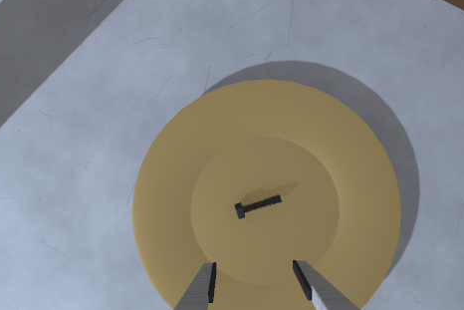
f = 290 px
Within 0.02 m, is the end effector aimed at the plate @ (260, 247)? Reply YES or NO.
NO
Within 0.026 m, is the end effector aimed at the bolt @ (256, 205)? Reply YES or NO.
YES
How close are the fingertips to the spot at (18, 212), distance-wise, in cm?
approximately 24.7 cm
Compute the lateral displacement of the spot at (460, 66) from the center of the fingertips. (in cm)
right by 20.3 cm
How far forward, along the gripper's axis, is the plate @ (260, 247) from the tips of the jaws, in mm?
approximately 121 mm
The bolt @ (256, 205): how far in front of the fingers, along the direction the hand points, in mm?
approximately 111 mm
